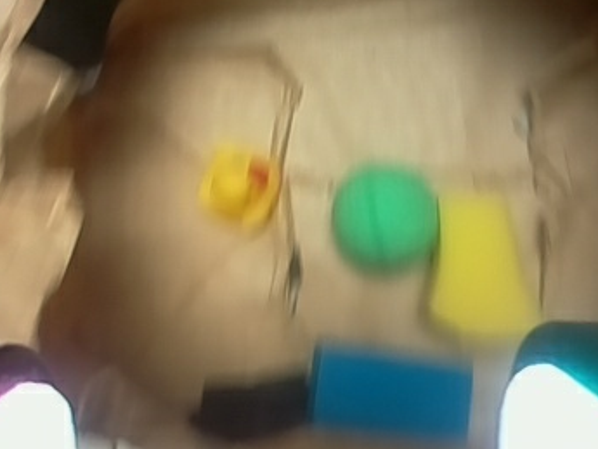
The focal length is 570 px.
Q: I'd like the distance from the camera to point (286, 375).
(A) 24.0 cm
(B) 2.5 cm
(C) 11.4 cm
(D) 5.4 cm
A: A
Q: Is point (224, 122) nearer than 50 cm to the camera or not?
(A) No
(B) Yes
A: B
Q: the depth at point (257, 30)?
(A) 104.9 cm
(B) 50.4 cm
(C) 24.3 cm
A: C
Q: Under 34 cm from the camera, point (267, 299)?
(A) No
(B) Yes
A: B
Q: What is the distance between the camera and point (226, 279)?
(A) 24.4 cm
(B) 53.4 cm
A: A
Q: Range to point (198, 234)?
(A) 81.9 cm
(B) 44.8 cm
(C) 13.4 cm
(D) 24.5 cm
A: D
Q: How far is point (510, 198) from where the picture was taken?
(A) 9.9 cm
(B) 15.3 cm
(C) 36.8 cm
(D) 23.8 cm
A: D
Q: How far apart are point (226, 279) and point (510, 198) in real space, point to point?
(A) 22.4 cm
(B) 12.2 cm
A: B
